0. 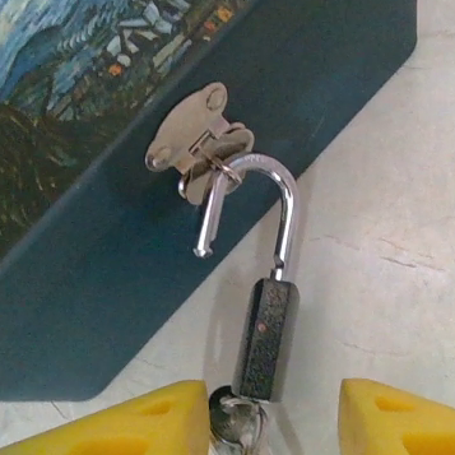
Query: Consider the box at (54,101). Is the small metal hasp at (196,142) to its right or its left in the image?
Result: right
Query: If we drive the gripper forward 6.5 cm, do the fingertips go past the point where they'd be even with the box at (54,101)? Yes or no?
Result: yes
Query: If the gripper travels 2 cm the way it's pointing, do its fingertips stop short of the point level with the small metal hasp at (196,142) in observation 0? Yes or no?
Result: yes
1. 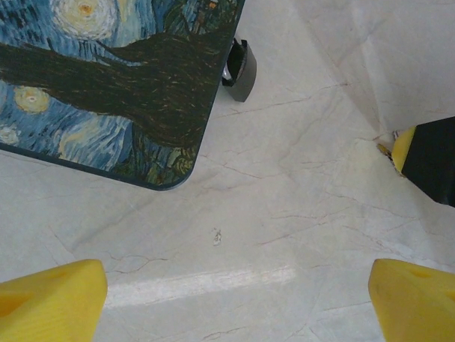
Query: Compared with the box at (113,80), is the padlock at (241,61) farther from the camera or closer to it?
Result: farther
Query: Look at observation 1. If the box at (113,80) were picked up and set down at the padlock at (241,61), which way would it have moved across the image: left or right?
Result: right
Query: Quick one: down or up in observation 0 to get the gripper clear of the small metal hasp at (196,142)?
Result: down
